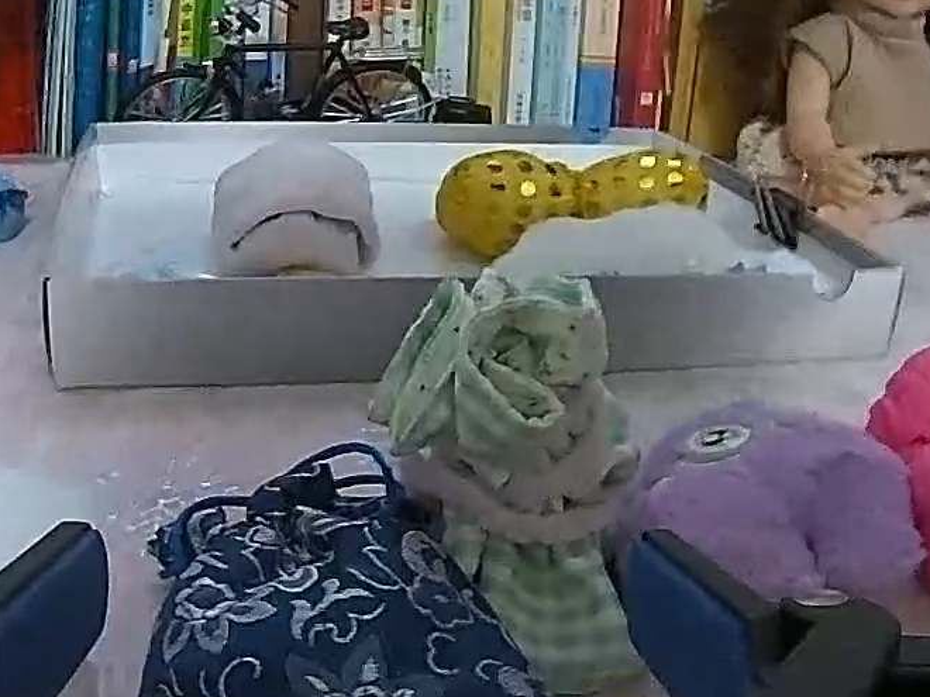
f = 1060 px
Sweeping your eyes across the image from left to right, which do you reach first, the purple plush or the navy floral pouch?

The navy floral pouch

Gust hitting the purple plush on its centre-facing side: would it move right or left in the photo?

Right

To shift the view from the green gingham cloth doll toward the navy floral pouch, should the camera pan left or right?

Left

